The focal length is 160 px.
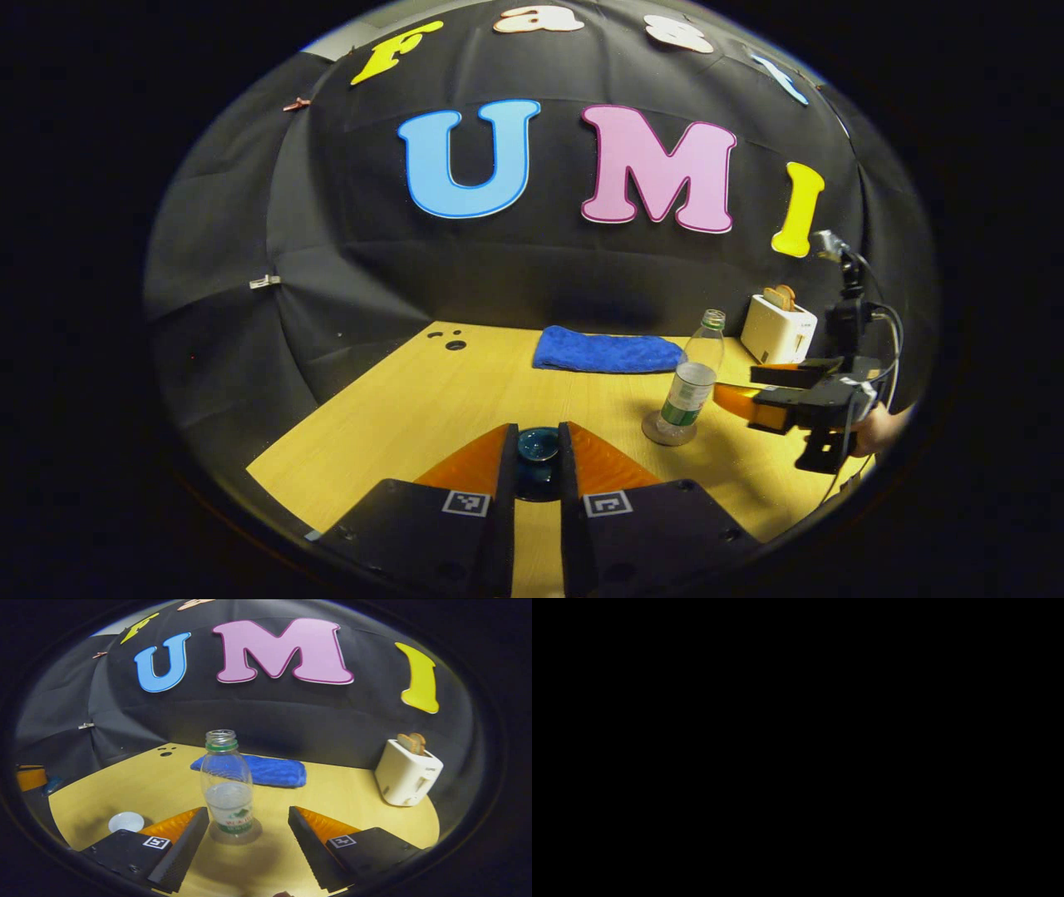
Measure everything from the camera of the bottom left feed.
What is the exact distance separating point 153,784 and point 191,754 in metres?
0.21

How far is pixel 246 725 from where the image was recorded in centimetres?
52.2

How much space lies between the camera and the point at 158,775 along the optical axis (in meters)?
0.38

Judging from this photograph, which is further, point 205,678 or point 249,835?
point 205,678

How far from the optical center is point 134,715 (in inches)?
20.35

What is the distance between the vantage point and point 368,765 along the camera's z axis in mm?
475

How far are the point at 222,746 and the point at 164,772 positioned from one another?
0.37 meters

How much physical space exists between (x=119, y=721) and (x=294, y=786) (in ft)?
2.74

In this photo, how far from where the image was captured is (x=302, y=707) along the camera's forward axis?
1.458 feet

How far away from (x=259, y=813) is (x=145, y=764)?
1.520 ft

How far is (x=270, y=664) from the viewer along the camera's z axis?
0.39 meters

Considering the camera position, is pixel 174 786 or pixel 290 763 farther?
pixel 290 763

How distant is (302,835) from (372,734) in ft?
1.52

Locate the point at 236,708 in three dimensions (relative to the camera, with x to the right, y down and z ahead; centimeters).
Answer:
(-9.6, -14.7, 49.3)

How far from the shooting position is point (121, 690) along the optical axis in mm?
429

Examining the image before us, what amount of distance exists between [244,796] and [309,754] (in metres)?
0.39

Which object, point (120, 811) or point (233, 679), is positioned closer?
point (120, 811)

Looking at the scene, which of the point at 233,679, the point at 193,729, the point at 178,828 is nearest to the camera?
the point at 178,828

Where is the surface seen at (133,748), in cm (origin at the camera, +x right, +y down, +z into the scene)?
(-69.3, -0.1, 60.6)

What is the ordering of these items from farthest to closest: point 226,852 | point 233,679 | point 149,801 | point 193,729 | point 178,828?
point 193,729
point 233,679
point 149,801
point 226,852
point 178,828

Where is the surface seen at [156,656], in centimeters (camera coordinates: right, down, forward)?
(-41.0, -41.7, 39.9)

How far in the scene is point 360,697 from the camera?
0.38 meters

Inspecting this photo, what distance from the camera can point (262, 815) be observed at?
26.8 cm
